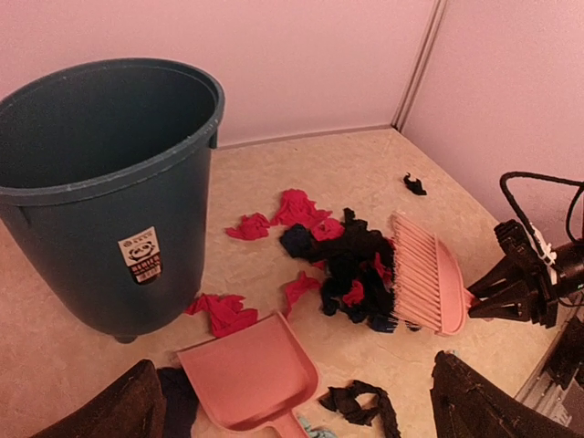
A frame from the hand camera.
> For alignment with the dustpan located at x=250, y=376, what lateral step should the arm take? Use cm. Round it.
5 centimetres left
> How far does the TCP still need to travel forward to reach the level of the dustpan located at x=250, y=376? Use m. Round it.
approx. 0.17 metres
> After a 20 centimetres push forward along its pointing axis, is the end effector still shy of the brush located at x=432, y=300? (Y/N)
N
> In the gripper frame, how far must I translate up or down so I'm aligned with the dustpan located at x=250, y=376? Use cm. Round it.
24 centimetres down
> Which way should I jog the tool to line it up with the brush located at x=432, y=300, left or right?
right
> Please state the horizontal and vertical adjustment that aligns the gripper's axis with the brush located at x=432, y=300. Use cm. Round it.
14 centimetres right and 11 centimetres down
